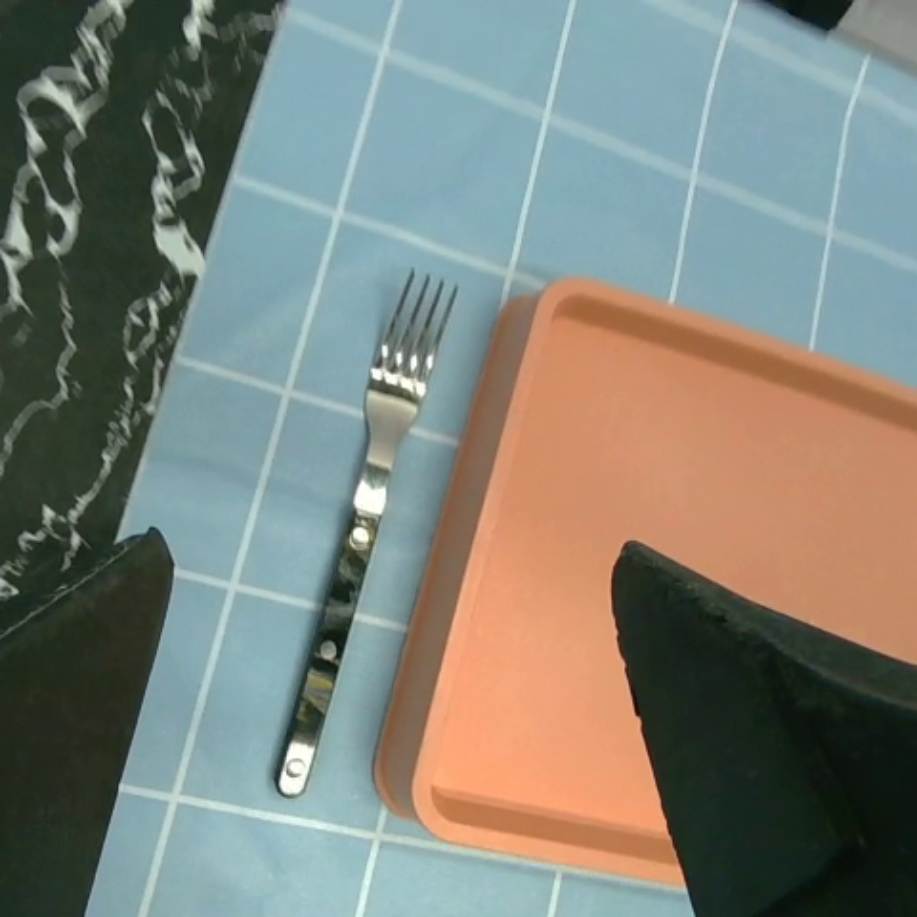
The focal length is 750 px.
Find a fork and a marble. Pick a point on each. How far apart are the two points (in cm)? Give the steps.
Fork: at (402, 363), depth ≈ 31.9 cm
Marble: at (16, 161), depth ≈ 29.5 cm
Gap in the image plane ≈ 17.2 cm
Depth gap = 31.9 - 29.5 = 2.4 cm
Straight-line distance = √(gap in the image plane² + depth gap²) = √(17.2² + 2.4²) = 17.4 cm
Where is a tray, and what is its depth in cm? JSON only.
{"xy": [843, 497], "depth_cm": 34.9}
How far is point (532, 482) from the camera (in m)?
0.315
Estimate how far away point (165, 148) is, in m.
0.309
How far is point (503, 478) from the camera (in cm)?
28.8
